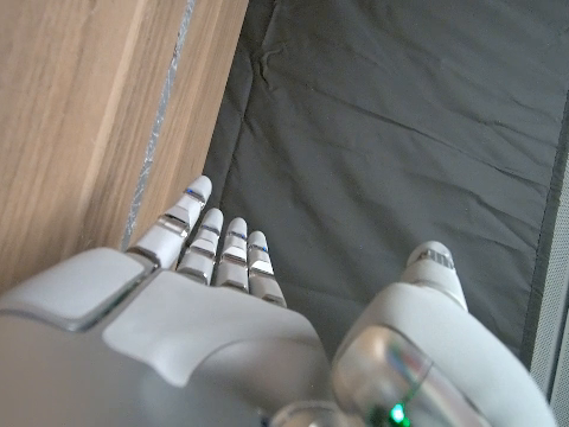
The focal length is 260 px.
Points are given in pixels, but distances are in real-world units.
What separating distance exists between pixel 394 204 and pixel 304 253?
229 mm

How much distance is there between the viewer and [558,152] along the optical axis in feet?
2.35

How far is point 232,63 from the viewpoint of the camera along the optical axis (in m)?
0.55

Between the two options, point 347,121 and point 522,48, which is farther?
point 522,48

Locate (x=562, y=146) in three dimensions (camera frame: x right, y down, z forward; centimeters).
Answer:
(69.2, -15.3, 72.0)

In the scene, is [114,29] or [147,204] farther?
[147,204]

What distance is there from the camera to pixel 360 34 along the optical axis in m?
0.62

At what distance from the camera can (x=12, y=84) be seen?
0.337ft

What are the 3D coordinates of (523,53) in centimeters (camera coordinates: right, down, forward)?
(59.0, -36.5, 71.6)

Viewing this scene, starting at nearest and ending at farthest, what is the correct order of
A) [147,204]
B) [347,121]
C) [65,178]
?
[65,178] → [147,204] → [347,121]

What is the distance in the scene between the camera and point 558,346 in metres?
0.68

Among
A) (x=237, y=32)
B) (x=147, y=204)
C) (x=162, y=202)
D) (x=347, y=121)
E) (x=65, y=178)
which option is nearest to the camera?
(x=65, y=178)

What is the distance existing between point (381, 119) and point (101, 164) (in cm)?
57.8

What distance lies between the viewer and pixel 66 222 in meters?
0.15

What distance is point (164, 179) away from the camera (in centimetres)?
30.8

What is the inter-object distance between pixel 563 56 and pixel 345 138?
0.63m

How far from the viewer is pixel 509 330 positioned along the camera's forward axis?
2.110 feet

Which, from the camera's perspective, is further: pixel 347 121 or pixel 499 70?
pixel 499 70

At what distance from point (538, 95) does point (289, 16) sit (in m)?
0.65

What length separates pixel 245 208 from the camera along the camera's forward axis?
0.53 m

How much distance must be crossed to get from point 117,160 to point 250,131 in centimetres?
37.7

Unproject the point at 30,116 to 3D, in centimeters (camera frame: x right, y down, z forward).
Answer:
(-11.6, -4.1, 11.3)

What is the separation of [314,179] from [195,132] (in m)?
0.27
